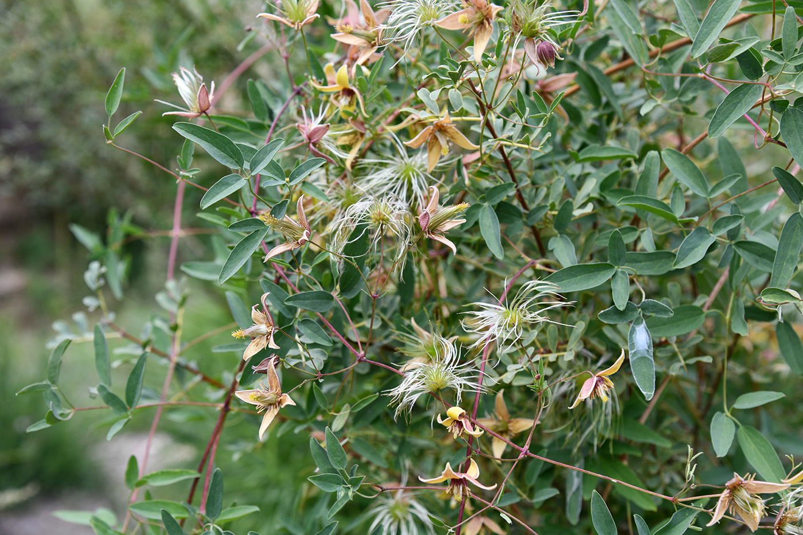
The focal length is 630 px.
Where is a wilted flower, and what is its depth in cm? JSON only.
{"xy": [512, 314], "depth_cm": 34.2}
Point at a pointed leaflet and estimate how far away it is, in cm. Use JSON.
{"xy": [733, 108], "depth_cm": 32.6}
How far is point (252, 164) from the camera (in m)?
0.333
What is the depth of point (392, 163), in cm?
38.7
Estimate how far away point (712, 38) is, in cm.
32.3
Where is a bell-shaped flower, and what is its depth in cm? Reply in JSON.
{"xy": [266, 398], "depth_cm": 32.4}
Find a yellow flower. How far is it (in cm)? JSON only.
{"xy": [744, 500], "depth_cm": 30.4}
